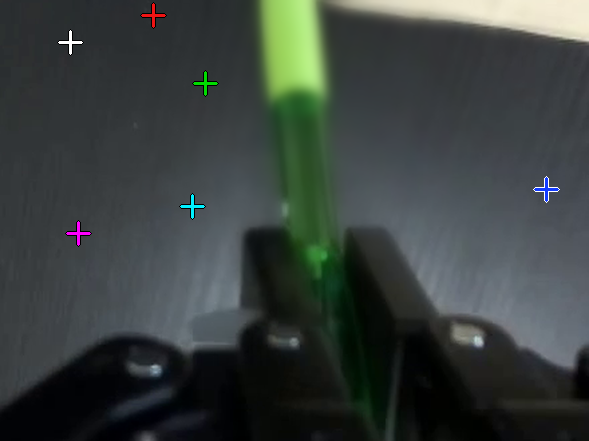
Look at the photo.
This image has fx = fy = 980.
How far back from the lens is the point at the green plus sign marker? Depth: 0.314 m.
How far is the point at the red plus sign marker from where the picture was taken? Somewhere near 0.305 m.
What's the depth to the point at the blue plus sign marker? The point at the blue plus sign marker sits about 0.329 m away.
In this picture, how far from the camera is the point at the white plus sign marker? Depth: 0.308 m.
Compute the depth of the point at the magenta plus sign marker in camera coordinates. The camera is 0.335 m from the point at the magenta plus sign marker.
